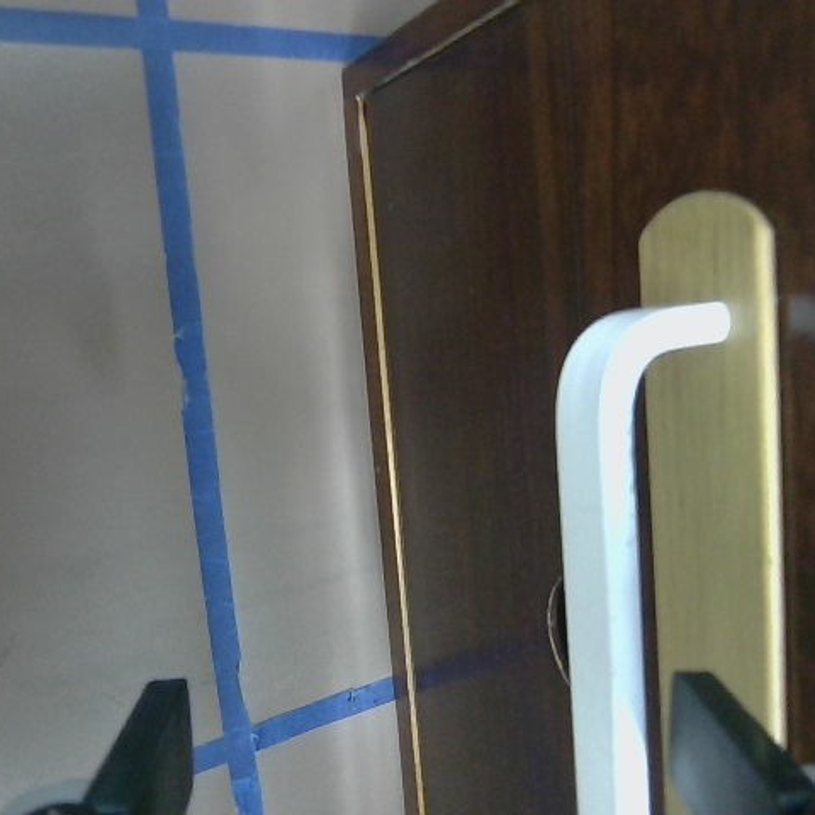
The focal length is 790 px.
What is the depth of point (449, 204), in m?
0.230
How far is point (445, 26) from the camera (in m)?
0.220
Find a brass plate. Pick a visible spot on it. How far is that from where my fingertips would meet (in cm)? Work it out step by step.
Where the fingertips would meet: pixel (425, 693), depth ≈ 16.0 cm
Brass plate: pixel (708, 245), depth ≈ 14.8 cm
Ahead = object depth - fingertip depth = 14.8 - 16.0 = -1.2 cm
Right of the fingertips ≈ 5.2 cm
Down from the fingertips ≈ -8.9 cm
Distance = sqrt(ahead^2 + right^2 + down^2) = sqrt((-1.2)^2 + 5.2^2 + (-8.9)^2) = 10.4 cm
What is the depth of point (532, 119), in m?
0.193
